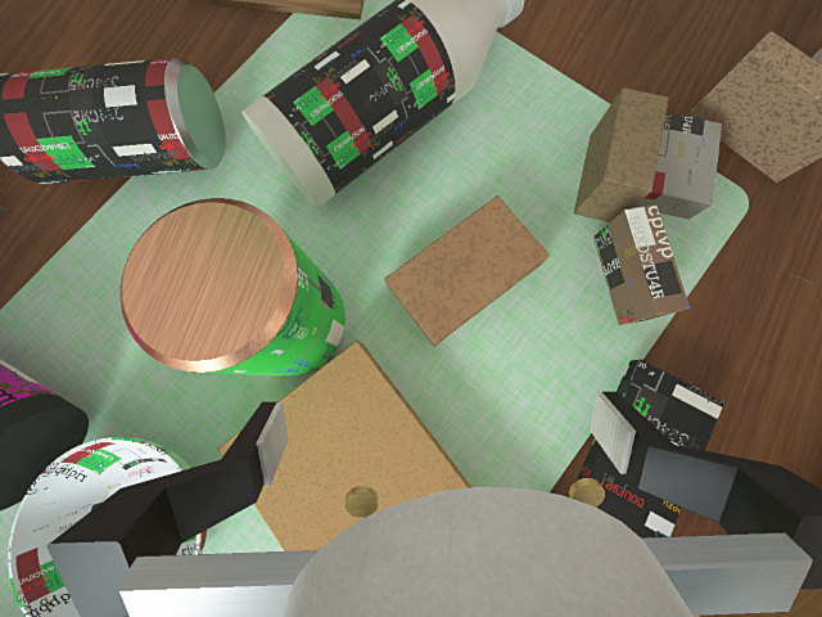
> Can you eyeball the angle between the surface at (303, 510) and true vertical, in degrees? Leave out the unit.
90
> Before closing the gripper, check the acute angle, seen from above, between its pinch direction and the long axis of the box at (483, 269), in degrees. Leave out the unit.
35
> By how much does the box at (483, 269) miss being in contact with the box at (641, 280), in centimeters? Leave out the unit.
4.0
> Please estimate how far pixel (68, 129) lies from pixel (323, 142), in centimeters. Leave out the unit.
15.3
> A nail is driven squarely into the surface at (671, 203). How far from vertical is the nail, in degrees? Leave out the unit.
89
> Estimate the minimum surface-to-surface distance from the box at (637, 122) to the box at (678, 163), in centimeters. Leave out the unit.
0.3
